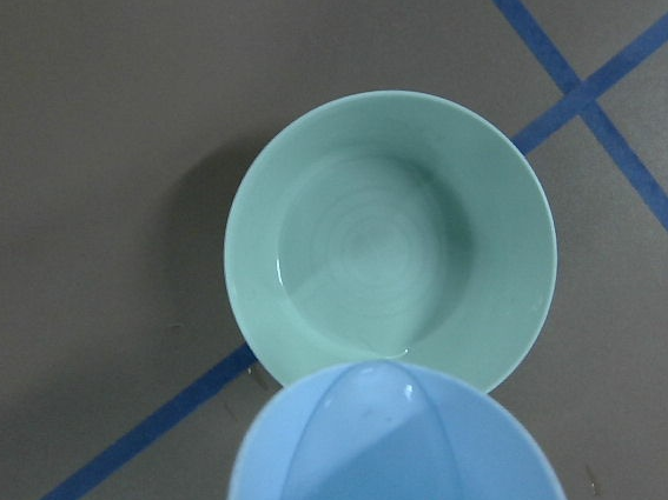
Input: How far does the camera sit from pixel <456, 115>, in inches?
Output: I'd say 7.7 inches.
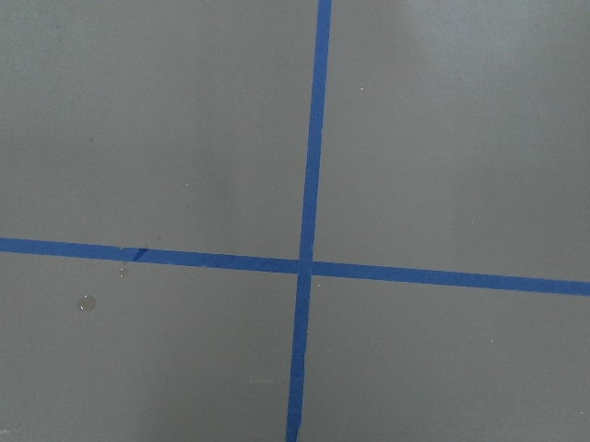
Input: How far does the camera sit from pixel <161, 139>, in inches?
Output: I'd say 12.6 inches.
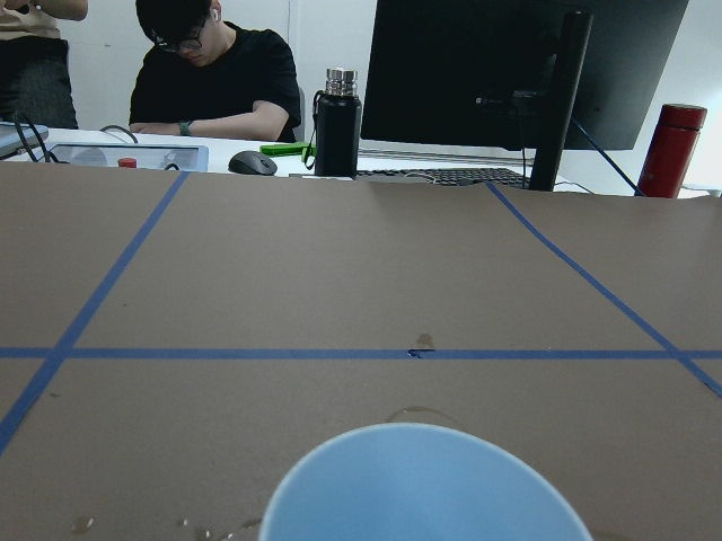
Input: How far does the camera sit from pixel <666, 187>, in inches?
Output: I'd say 32.5 inches.
